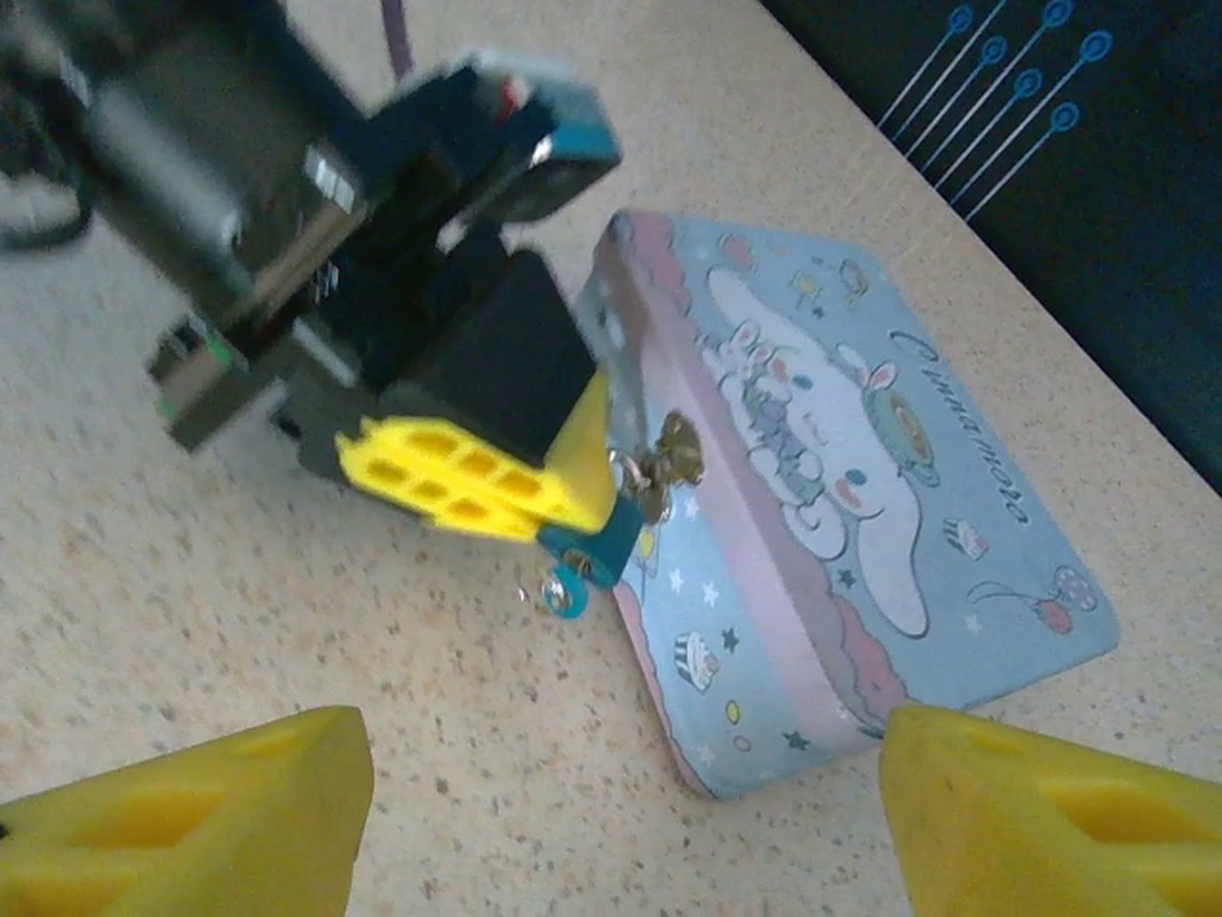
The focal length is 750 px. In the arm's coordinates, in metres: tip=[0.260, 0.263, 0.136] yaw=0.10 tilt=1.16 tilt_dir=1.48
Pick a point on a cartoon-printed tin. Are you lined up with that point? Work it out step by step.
Cartoon-printed tin: pixel (863, 562)
Going straight down, the gripper lands at: (421, 893)
Error right in the picture ≈ 0.093 m
Error up in the picture ≈ 0.073 m
Picture right, in the arm's axes = (cos(yaw), sin(yaw)) = (cos(0.10), sin(0.10)) = (0.995, 0.100)
Picture up, in the arm's axes = (-sin(yaw), cos(yaw)) = (-0.100, 0.995)
Move = error right × picture right + error up × picture up = 0.093 × (0.995, 0.100) + 0.073 × (-0.100, 0.995) = (0.085, 0.082) m
New position = tip + move = (0.260, 0.263) + (0.085, 0.082) = (0.345, 0.345) m
Length of the move = √(0.085² + 0.082²) = 0.118 m
Lined up (within 0.02 m)? 0.118 ≥ 0.02, so no
